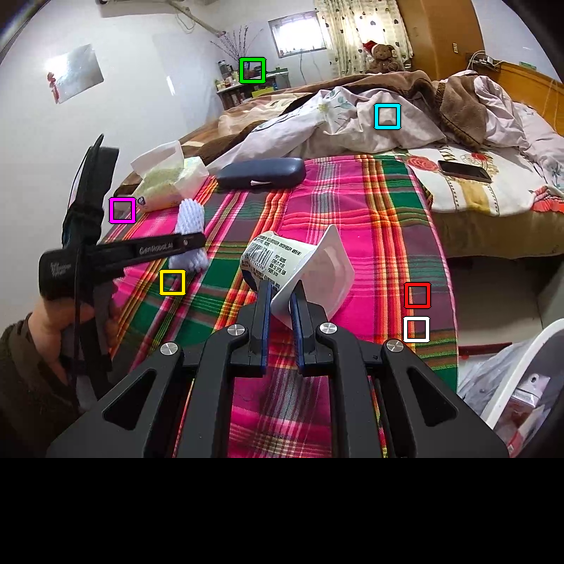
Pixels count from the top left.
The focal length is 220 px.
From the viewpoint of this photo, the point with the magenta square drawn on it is 0.659 metres away.
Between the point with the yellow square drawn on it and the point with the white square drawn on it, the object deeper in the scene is the point with the yellow square drawn on it.
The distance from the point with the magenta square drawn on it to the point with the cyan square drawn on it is 0.944 metres.
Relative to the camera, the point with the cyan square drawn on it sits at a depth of 0.505 metres.
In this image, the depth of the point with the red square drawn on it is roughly 0.137 metres.
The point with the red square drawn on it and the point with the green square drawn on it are 2.620 metres apart.
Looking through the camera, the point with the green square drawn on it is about 1.925 metres away.
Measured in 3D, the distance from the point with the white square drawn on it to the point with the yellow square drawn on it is 0.240 metres.
